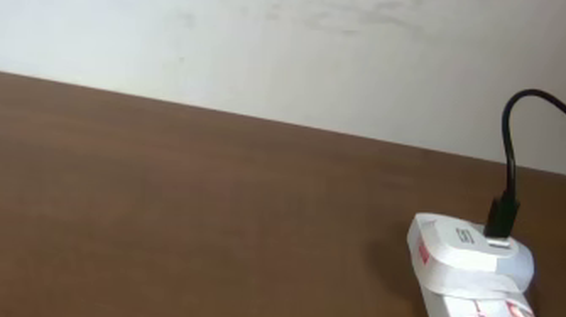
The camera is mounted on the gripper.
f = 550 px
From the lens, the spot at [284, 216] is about 0.460 metres away.
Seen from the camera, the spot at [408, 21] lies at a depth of 0.600 metres.
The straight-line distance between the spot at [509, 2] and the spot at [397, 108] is 0.153 metres.
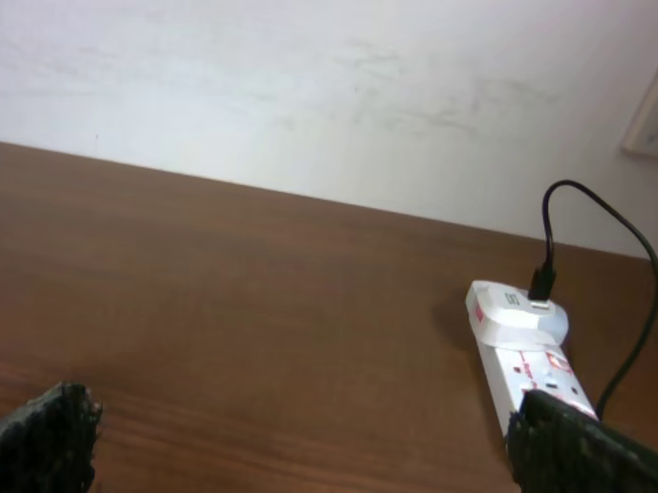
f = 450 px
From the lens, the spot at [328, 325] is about 0.388 metres away.
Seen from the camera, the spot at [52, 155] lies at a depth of 0.607 metres.
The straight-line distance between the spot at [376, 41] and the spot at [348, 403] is 0.428 metres.
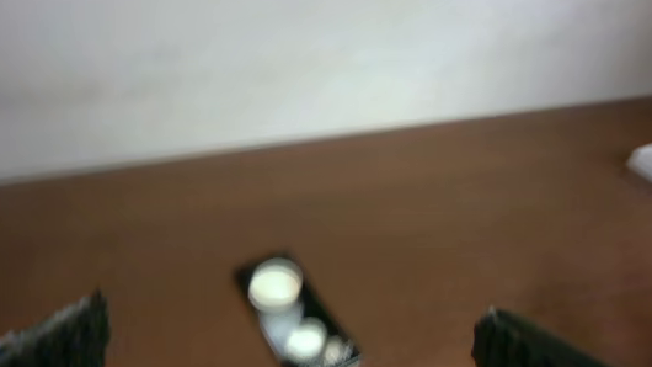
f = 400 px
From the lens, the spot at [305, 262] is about 0.459 metres away.
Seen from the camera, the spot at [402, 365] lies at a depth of 0.365 metres.
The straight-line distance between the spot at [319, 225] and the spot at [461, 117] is 0.406 metres.
